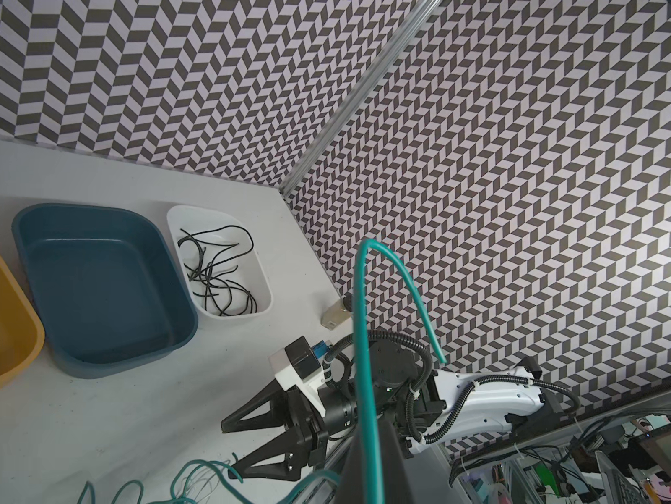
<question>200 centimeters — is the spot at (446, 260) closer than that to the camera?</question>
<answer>Yes</answer>
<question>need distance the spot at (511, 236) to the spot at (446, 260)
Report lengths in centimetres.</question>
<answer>Roughly 16.5 centimeters</answer>
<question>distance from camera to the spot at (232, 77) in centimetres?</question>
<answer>Roughly 66.3 centimeters</answer>
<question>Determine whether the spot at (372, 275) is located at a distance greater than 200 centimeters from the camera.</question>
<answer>No</answer>
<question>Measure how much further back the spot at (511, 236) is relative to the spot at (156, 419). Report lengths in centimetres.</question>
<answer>Roughly 19.9 centimeters</answer>
